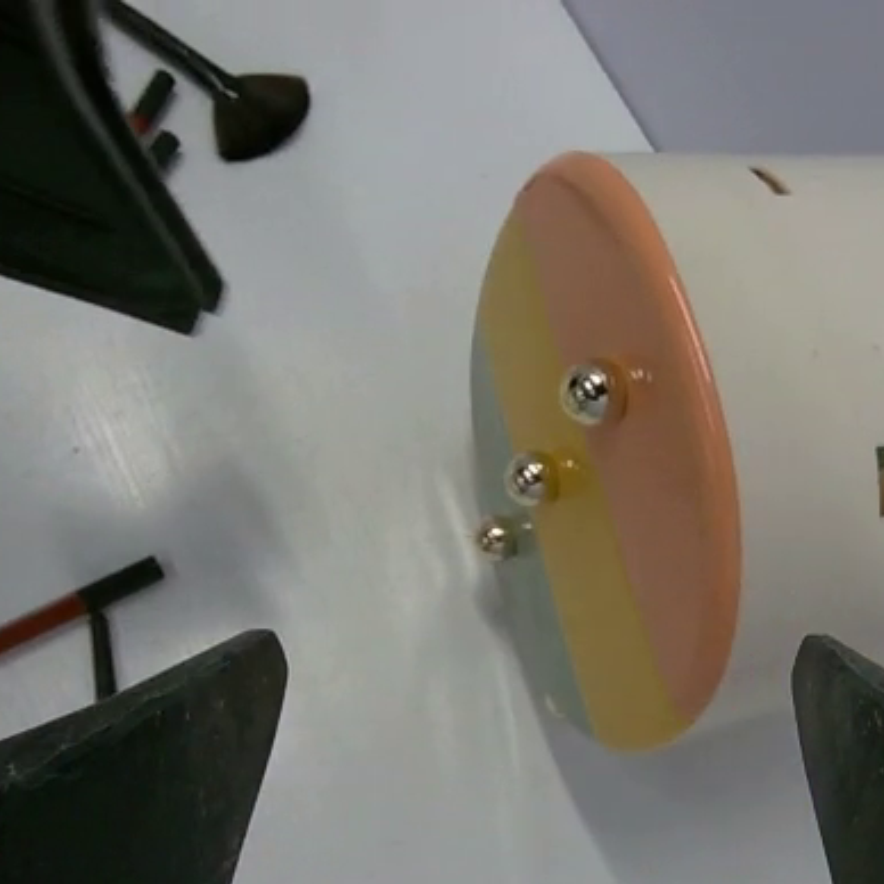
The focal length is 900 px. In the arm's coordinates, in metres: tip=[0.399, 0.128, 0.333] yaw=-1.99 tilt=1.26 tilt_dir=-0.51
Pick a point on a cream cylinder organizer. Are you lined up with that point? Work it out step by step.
Cream cylinder organizer: at (794, 397)
Where the gripper would land, going straight down: (379, 809)
Gap right in the picture ~ 0.094 m
Gap up in the picture ~ 0.102 m
Picture right, in the arm's axes = (cos(yaw), sin(yaw)) = (cos(-1.99), sin(-1.99)) = (-0.407, -0.913)
Picture up, in the arm's axes = (-sin(yaw), cos(yaw)) = (0.913, -0.407)
Move = gap right * picture right + gap up * picture up = 0.094 * (-0.407, -0.913) + 0.102 * (0.913, -0.407) = (0.055, -0.127) m
Goal = tip + move = (0.399, 0.128) + (0.055, -0.127) = (0.454, 0.001) m
Length of the move = sqrt(0.055**2 + (-0.127)**2) = 0.138 m
Lined up (within 0.02 m)? 0.138 >= 0.02, so no
